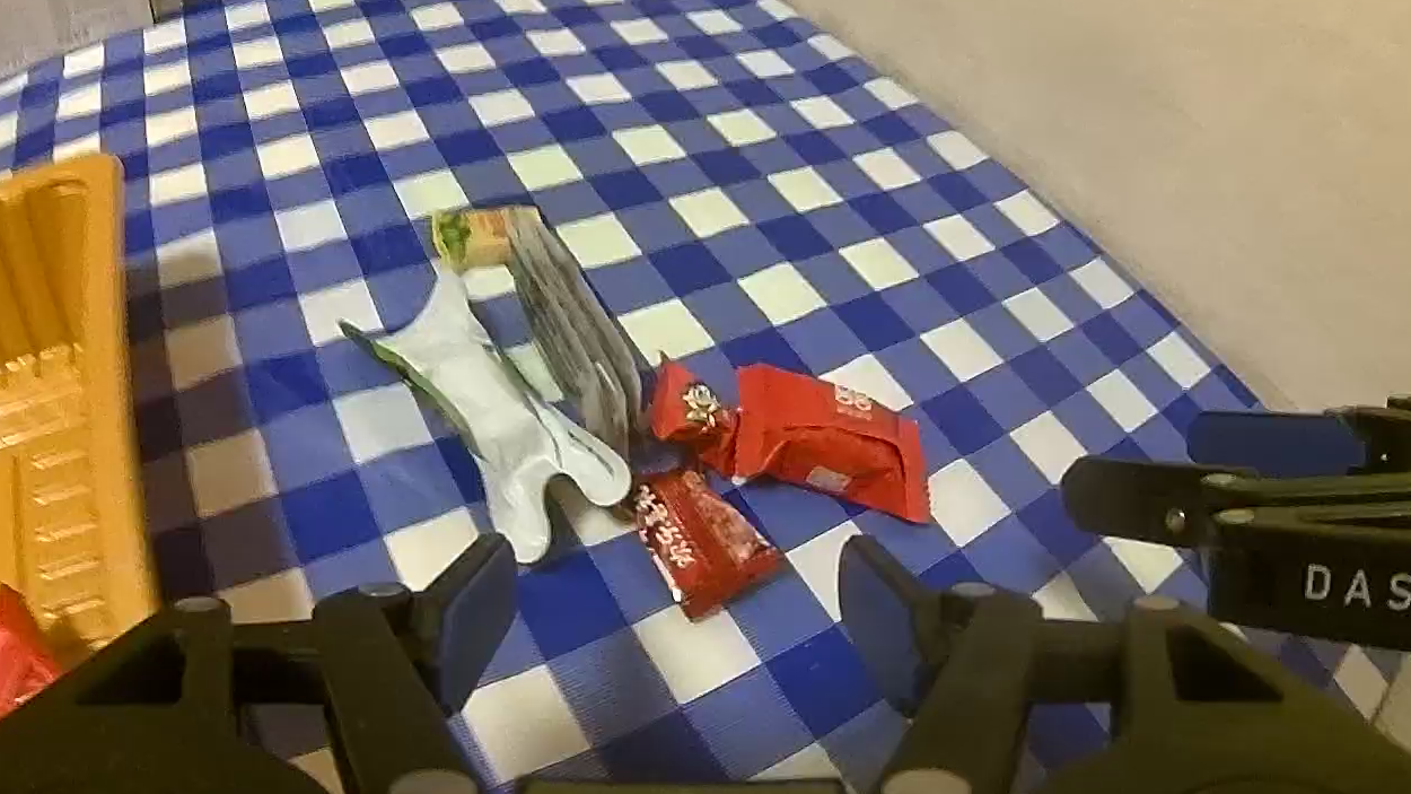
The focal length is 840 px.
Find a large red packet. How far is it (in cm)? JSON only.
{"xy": [822, 441], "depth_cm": 26.3}
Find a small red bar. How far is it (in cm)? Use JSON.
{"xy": [697, 541], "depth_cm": 24.0}
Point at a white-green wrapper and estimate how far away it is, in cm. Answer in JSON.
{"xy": [507, 401], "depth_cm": 25.3}
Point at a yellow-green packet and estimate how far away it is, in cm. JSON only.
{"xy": [483, 233], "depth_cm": 32.2}
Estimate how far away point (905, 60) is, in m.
0.480
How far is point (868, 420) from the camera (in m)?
0.271
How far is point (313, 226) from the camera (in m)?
0.327
